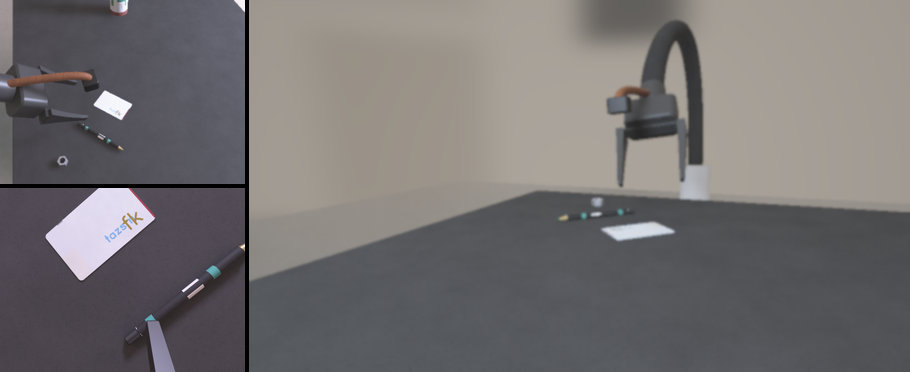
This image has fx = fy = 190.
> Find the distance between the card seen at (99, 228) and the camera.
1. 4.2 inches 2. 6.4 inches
2
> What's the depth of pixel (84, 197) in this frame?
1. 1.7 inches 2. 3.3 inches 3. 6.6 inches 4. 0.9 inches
3
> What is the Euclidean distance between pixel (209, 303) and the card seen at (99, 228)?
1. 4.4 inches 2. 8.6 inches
1
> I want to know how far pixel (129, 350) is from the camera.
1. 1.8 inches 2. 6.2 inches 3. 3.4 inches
2
